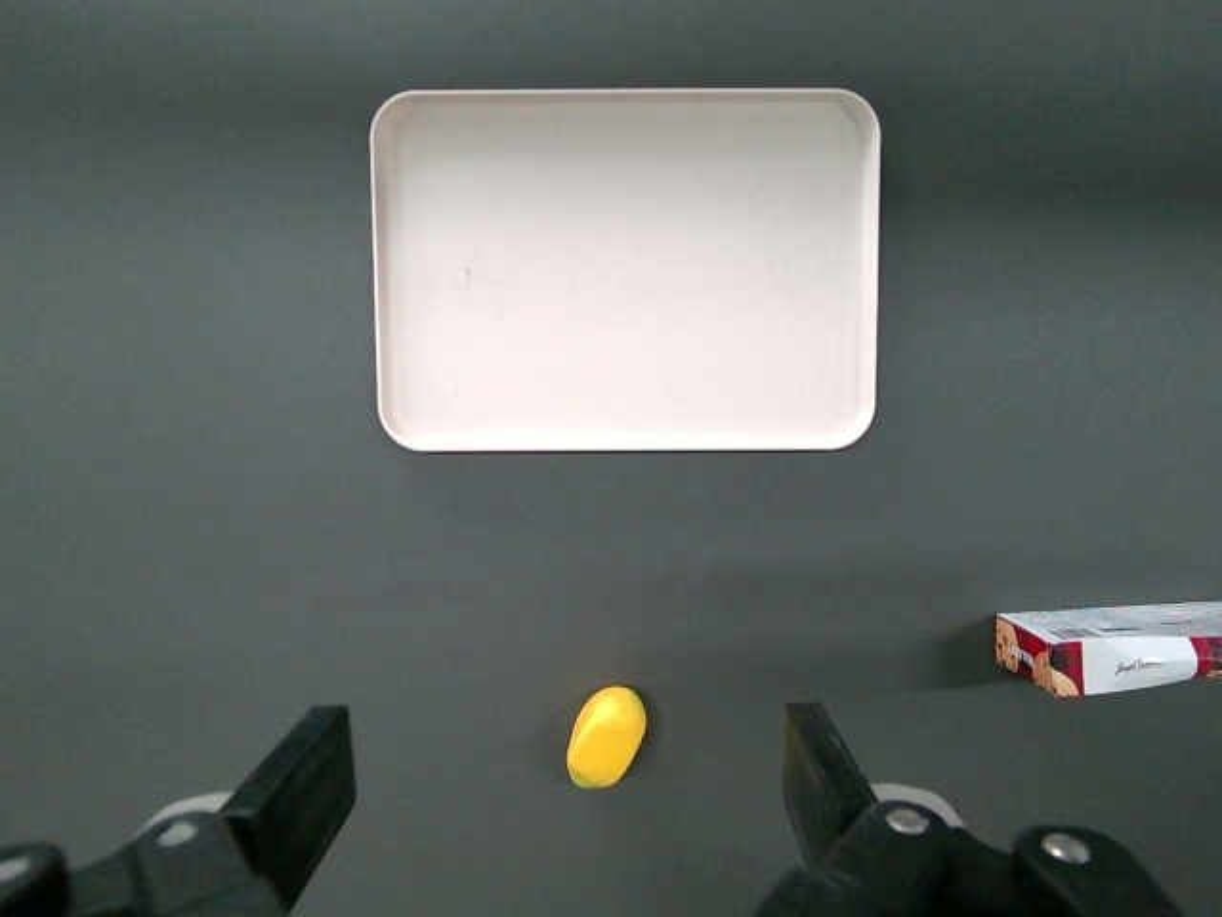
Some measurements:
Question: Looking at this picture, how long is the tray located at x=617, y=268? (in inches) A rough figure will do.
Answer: 15

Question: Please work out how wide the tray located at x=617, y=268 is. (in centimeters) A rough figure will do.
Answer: 26

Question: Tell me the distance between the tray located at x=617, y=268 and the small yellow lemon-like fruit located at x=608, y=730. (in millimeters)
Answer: 336

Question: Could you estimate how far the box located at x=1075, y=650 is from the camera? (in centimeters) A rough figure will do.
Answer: 50

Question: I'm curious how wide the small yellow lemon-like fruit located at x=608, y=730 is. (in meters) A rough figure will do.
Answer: 0.05

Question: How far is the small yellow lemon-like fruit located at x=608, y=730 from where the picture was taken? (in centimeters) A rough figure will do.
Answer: 53

